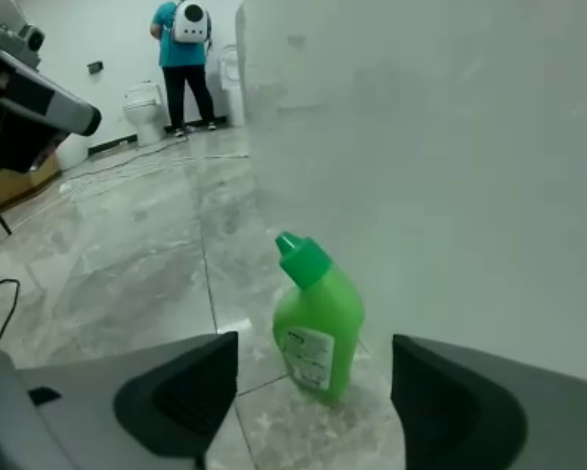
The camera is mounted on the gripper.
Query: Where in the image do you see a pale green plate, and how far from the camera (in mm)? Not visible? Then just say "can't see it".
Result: can't see it
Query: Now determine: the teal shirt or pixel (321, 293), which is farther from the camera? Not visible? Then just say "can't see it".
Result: the teal shirt
